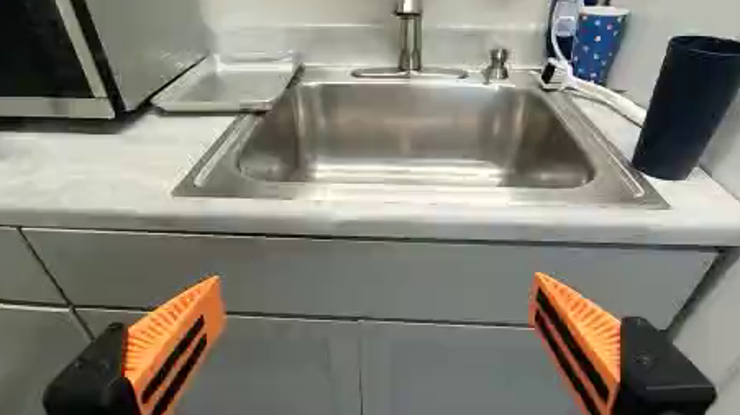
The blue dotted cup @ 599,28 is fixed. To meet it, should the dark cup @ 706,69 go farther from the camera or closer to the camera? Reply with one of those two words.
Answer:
farther
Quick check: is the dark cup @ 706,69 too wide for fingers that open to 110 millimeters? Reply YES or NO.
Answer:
NO
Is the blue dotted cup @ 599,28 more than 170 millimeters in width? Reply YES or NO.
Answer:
NO
